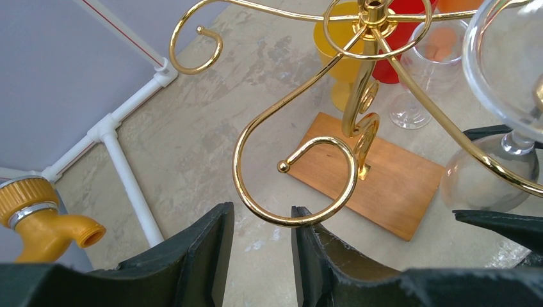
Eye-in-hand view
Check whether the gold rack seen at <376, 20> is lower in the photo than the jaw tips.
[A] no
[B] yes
A
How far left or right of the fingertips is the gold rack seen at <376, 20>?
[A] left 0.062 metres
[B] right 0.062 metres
B
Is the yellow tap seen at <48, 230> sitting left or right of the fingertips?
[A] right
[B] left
B
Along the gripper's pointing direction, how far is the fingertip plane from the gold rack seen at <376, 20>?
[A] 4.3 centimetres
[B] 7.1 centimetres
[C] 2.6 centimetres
B
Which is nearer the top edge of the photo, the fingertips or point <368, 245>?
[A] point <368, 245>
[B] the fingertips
B
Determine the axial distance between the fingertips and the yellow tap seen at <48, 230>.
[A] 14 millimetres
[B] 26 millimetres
A
